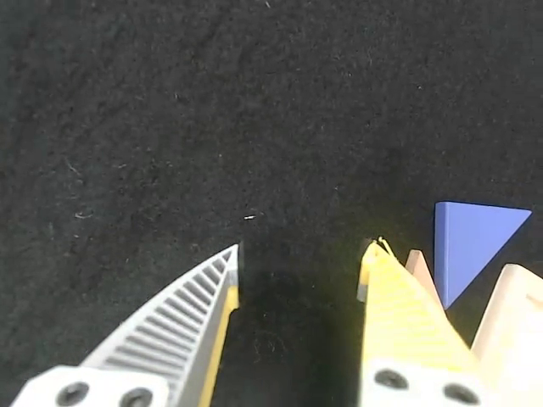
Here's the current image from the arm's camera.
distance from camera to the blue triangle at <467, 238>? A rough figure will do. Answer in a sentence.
The camera's distance to the blue triangle at <467, 238> comes out to 172 mm.
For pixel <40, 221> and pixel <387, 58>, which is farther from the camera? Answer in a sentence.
Comparing pixel <40, 221> with pixel <387, 58>, the object at greater depth is pixel <387, 58>.
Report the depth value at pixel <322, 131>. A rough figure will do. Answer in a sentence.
From where the picture was taken, pixel <322, 131> is about 169 mm away.
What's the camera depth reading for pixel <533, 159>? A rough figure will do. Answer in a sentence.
As far as I can tell, pixel <533, 159> is 192 mm from the camera.
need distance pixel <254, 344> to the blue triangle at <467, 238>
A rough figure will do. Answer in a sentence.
Pixel <254, 344> and the blue triangle at <467, 238> sit about 103 mm from each other.
